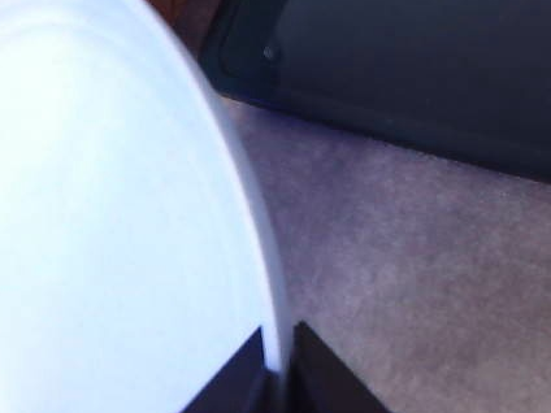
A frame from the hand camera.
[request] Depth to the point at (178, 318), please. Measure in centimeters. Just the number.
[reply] 14.3
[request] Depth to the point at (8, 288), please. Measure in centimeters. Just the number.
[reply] 18.8
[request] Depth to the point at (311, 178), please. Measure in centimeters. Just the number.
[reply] 29.6
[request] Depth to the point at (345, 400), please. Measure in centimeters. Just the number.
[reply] 8.7
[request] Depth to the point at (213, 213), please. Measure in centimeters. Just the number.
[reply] 13.2
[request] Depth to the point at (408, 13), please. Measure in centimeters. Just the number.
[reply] 29.5
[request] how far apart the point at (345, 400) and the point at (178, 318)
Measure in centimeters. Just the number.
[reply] 6.6
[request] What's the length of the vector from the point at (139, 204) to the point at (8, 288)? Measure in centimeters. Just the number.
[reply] 7.0
